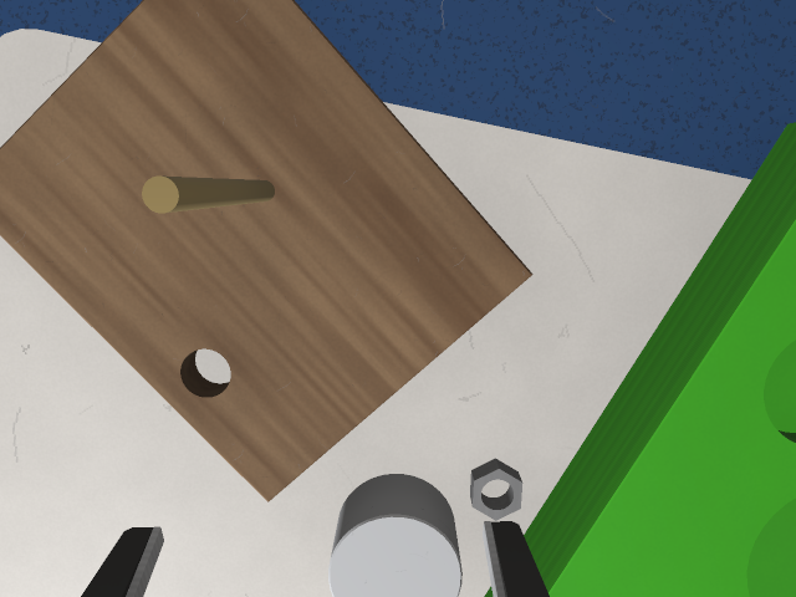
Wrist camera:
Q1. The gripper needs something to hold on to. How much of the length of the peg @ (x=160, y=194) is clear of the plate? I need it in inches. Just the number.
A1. 2.5

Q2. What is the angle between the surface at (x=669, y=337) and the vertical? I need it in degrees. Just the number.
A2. 0

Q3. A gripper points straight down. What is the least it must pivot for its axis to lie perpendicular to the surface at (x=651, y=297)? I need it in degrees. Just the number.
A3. 0

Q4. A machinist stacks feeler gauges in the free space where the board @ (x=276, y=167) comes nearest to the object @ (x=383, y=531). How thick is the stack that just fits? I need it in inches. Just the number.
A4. 0.6

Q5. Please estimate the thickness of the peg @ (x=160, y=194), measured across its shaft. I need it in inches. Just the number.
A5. 0.2

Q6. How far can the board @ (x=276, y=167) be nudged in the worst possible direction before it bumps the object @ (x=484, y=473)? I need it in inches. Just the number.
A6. 1.3

